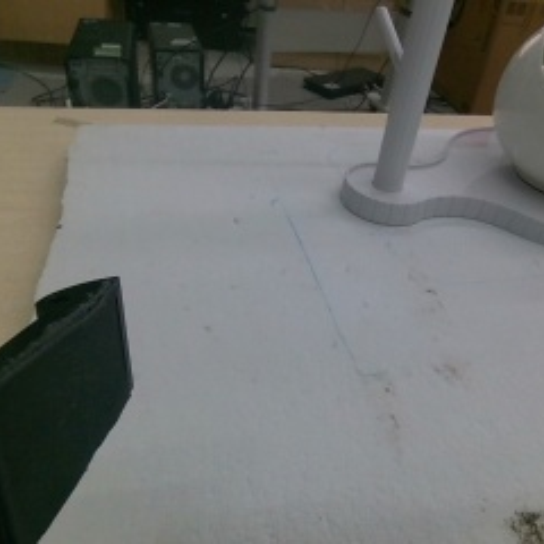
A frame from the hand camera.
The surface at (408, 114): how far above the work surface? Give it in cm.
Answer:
6.7 centimeters
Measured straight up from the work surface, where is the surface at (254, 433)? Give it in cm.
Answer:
0.0 centimeters
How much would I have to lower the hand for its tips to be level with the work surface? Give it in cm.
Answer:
9.5 centimeters
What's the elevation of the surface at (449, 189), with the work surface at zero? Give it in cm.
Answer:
1.5 centimeters
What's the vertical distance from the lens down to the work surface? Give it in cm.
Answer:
17.1 centimeters
